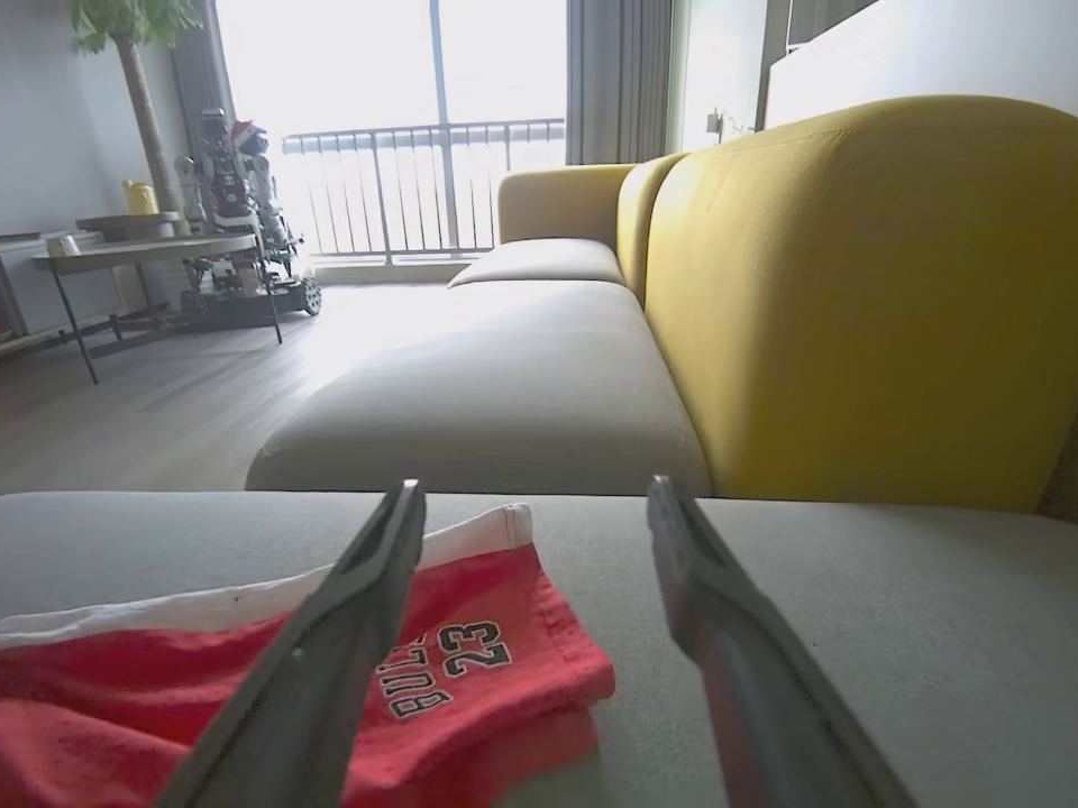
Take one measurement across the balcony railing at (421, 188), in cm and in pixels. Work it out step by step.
Physical size: about 77.8 cm
Endpoints: (418, 126), (425, 258)
Apparent size = sqrt((425 - 418)^2 + (258 - 126)^2) = 132 px
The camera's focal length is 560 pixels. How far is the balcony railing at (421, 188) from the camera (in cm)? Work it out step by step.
Distance from the camera = focal length * physical size / apparent size = 560 * 77.8 / 132 = 330.1 cm
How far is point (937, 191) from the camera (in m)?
0.42
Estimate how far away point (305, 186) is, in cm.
354.5
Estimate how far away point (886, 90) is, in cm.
85.7
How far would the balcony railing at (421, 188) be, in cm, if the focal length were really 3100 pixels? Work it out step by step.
Distance from the camera = focal length * physical size / apparent size = 3100 * 77.8 / 132 = 1827.1 cm
